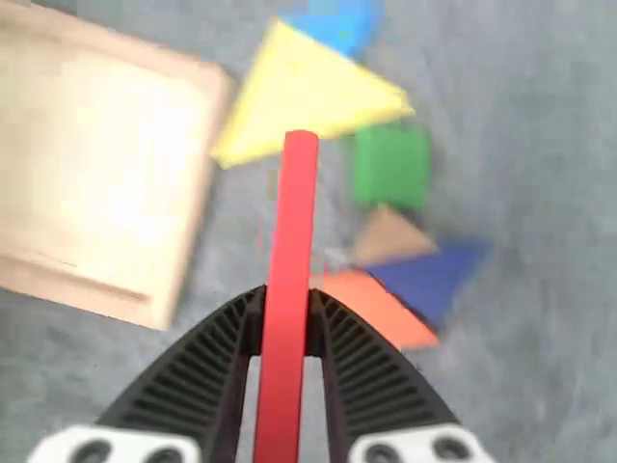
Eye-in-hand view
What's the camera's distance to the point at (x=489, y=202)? around 21.9 centimetres
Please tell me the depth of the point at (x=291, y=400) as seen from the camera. around 10.5 centimetres
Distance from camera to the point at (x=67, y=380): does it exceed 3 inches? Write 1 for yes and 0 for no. 1
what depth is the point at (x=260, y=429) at around 10.3 centimetres
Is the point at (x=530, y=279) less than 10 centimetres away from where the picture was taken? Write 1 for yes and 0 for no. 0
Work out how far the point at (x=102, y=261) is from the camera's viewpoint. around 20.3 centimetres
